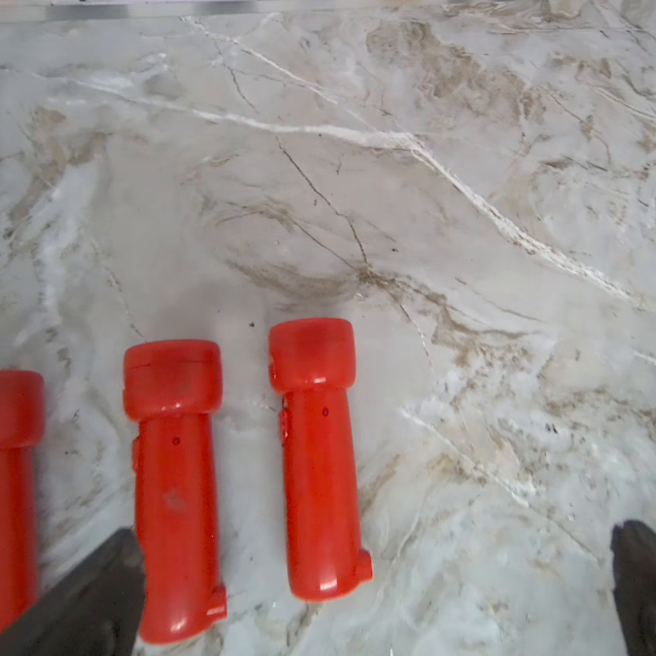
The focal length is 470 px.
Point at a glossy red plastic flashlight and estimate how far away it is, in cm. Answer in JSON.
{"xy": [315, 342], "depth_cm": 23.4}
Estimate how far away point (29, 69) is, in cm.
30.2
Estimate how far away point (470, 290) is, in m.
0.302
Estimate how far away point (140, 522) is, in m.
0.208
